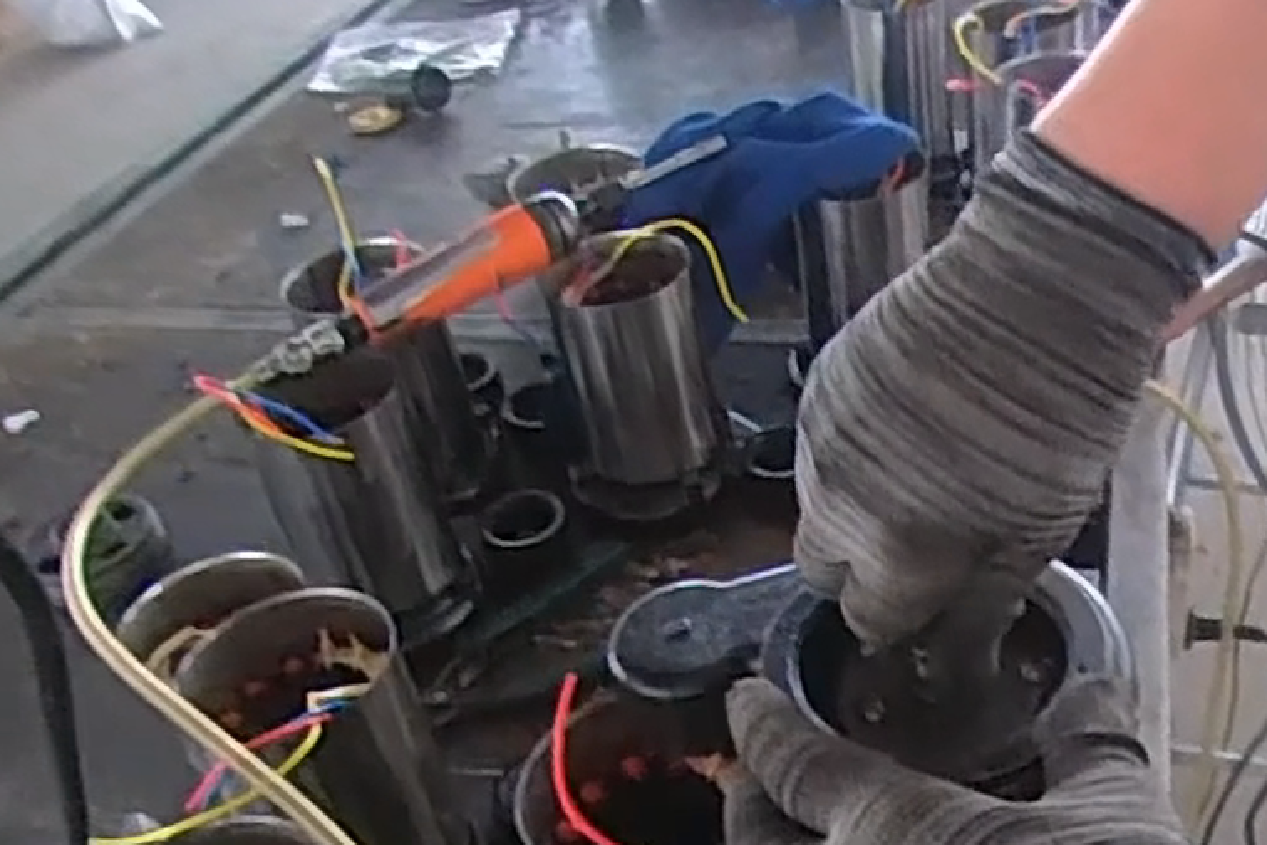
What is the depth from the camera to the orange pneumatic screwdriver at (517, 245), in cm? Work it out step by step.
Edge pixels: (257, 374), (724, 138)
True span parallel to the image plane ≈ 31.2 cm
Apparent span = √((724 − 257)² + (374 − 138)²) = 523 px
Focal length ≈ 1330 px
Distance = focal length × true span ÷ apparent span = 1330 × 31.2 ÷ 523 = 79.3 cm
